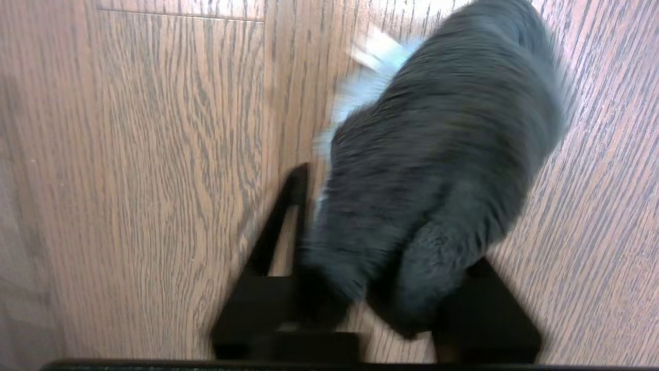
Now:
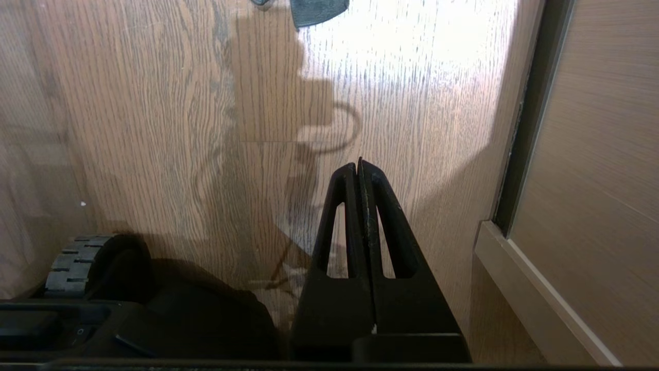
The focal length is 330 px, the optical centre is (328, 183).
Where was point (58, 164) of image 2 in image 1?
[37, 324]
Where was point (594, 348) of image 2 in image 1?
out of view
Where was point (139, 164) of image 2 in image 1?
[129, 347]
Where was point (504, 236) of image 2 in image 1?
out of view
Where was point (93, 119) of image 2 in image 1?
[79, 289]
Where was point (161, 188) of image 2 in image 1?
out of view
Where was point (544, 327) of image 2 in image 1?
out of view
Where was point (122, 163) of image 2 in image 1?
[109, 340]
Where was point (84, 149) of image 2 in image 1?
[67, 316]
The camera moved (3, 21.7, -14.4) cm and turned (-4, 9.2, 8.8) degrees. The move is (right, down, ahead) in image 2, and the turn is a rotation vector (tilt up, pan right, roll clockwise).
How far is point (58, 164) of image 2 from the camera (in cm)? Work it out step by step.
Match in image 1: (37, 324)
Lens distortion: small
Without the rotation = (37, 324) rotated by (4, -9.2, -8.8) degrees = (-31, 371)
Shift in y = 371 - 164 = 207 px
Pixels from centre = 371 - 183 = 188 px
Depth = (focal length * move down - pixels from centre * move ahead) / shift = (330 * 21.7 - 188 * (-14.4)) / 207 = (7161 - (-2707.2)) / 207 = 9868.2 / 207 = 47.7 cm
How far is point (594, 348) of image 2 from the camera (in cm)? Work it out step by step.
Match in image 1: out of view, so can't triangulate
Estimated depth ~ 29.1 cm
